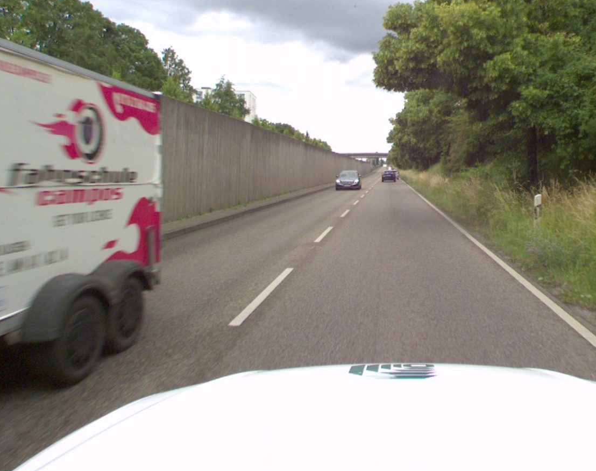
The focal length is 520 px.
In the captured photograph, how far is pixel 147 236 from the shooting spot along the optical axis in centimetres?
578

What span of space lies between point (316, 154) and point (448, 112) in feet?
41.2

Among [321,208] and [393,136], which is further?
[393,136]

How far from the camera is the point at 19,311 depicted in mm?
3978

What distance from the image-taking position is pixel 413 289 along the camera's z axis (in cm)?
664

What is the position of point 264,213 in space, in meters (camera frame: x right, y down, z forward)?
(-1.05, -0.81, 19.35)

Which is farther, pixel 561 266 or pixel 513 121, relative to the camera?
pixel 513 121

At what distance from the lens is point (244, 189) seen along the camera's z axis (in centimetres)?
2130

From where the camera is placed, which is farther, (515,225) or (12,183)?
(515,225)

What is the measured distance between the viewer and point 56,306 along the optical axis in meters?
4.35

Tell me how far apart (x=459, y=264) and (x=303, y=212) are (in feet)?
36.9

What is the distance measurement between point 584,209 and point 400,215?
9.46 meters

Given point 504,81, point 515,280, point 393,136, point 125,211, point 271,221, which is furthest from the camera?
point 393,136

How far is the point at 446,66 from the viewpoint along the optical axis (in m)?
12.4

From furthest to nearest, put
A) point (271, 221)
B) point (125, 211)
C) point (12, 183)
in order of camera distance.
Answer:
point (271, 221) → point (125, 211) → point (12, 183)

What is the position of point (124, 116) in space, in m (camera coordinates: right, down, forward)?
(-1.59, -1.13, 5.20)

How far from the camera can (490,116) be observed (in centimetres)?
1306

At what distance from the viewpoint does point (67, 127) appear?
4.36m

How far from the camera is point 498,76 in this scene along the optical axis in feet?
39.5

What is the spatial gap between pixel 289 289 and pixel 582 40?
429 inches

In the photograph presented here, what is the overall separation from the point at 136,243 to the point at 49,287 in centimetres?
132

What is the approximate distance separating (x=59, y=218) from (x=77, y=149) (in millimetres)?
567

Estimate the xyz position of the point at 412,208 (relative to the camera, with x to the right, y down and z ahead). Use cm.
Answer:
(455, -102, 1986)
